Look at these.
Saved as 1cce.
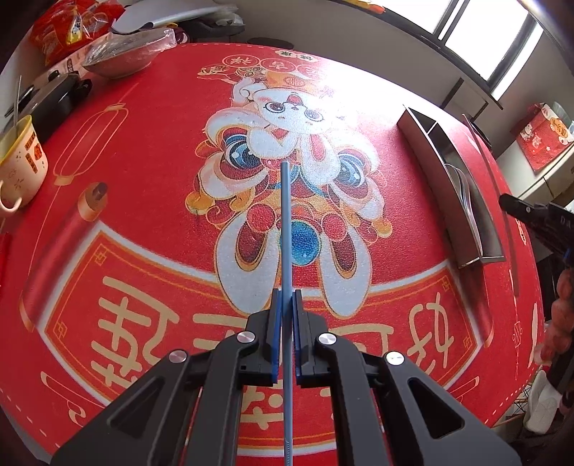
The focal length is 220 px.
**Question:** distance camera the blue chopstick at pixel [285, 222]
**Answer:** Approximately 0.142 m.

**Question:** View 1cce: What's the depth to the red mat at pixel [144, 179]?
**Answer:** Approximately 0.173 m.

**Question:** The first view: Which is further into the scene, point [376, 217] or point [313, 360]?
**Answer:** Point [376, 217].

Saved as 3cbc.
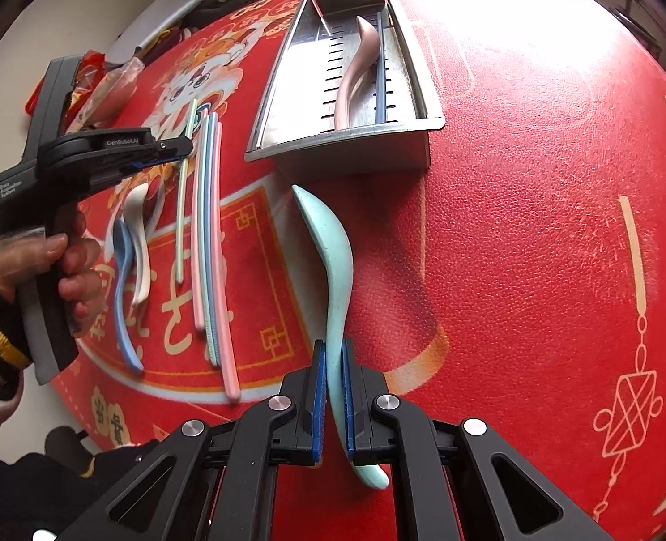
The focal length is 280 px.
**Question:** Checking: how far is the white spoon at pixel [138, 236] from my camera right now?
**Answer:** Approximately 0.205 m.

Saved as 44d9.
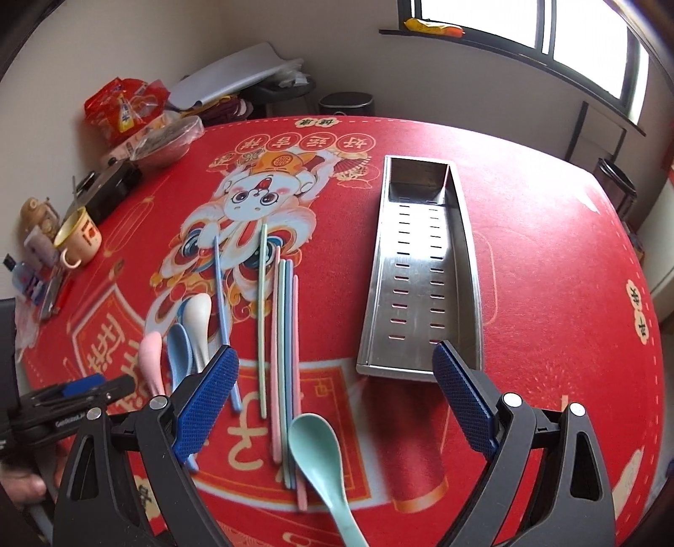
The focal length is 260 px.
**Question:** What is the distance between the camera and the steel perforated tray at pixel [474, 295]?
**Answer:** Approximately 0.194 m.

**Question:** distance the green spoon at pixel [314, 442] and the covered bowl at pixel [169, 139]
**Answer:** Approximately 0.620 m.

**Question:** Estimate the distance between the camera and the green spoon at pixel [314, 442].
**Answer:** Approximately 0.169 m.

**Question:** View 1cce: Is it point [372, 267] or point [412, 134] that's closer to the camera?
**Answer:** Point [372, 267].

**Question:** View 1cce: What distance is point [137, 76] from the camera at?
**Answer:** Approximately 0.254 m.

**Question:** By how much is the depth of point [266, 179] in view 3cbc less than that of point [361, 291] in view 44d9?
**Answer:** 0.082 m.

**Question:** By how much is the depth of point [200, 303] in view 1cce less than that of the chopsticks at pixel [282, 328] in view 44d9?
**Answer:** 0.092 m.

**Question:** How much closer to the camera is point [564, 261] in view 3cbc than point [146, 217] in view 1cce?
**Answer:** 0.059 m.

